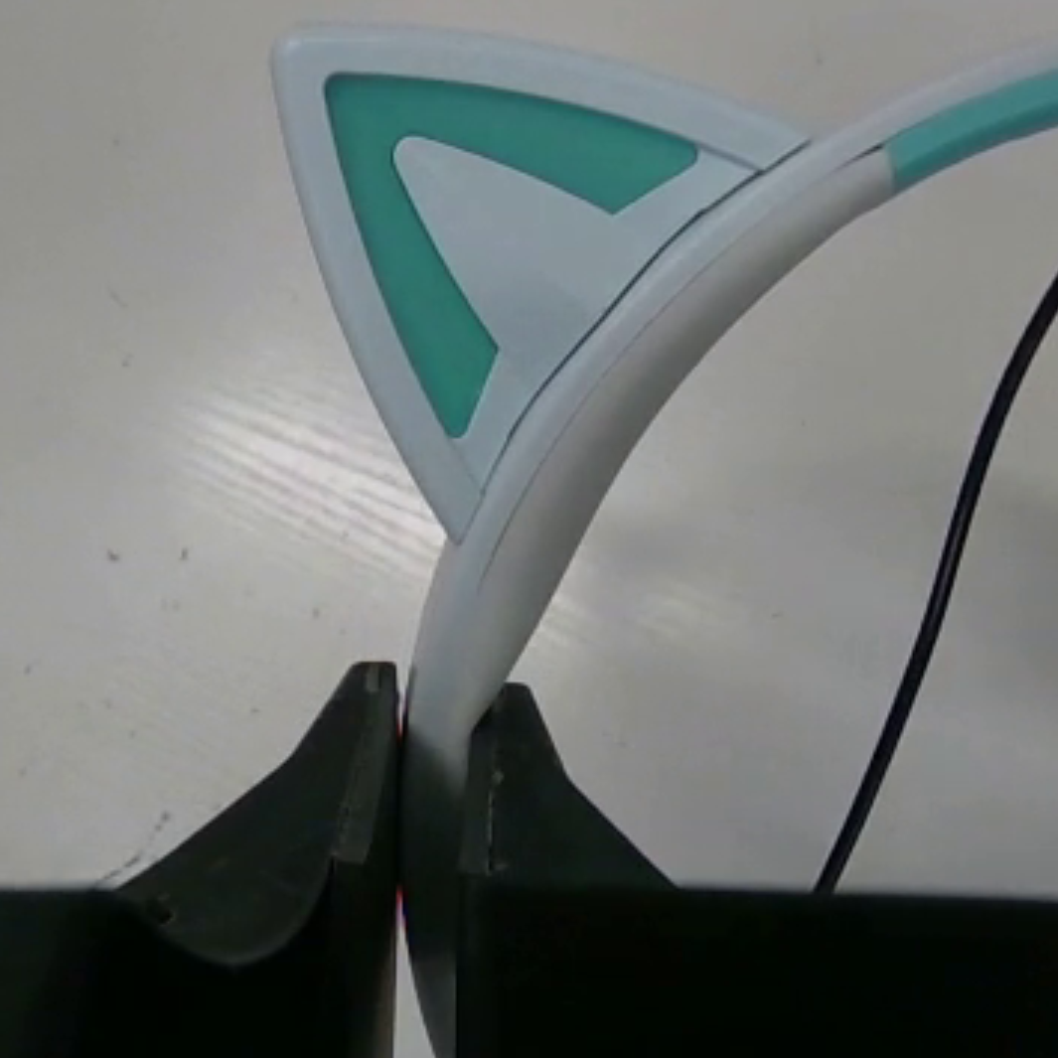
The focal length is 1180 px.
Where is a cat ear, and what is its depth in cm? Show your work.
Location: (487, 186)
Edge pixels: (289, 38), (602, 313)
Size in the image = sqrt((602 - 289)^2 + (313 - 38)^2) = 417 px
Real size: about 4.1 cm
Distance from the camera = focal length * real size / size in the image = 1180 * 4.1 / 417 = 11.6 cm
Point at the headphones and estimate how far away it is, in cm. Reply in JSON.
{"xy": [540, 222], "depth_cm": 11.8}
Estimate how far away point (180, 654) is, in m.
0.403
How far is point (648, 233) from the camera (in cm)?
11.7
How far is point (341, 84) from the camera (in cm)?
11.7
